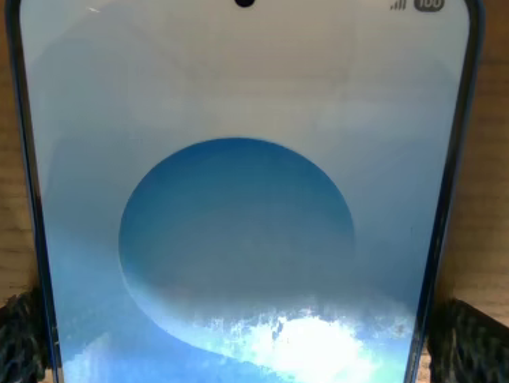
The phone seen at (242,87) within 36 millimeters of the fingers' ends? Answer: No
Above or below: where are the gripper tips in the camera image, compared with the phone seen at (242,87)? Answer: Below
